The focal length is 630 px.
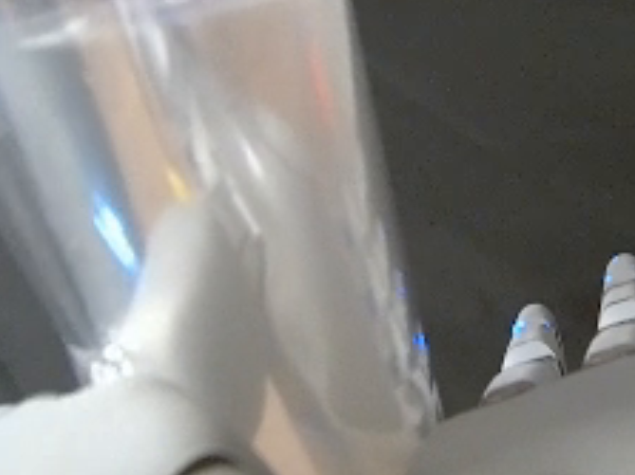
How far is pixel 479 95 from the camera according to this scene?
0.728 m

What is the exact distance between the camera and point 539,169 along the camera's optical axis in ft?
2.135

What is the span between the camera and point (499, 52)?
760mm

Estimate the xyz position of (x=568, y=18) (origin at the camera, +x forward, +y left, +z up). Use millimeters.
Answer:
(762, -324, 265)

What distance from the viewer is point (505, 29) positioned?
777 millimetres

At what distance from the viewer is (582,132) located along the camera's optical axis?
660mm

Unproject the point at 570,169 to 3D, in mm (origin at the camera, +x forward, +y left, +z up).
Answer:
(640, -272, 67)

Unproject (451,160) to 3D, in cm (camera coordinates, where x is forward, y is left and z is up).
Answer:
(68.8, -14.9, 7.8)

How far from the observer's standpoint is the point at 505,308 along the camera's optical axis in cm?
57.8

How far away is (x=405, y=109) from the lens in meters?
0.744

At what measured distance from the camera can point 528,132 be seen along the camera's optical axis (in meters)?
0.680

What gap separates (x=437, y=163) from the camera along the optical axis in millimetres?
691
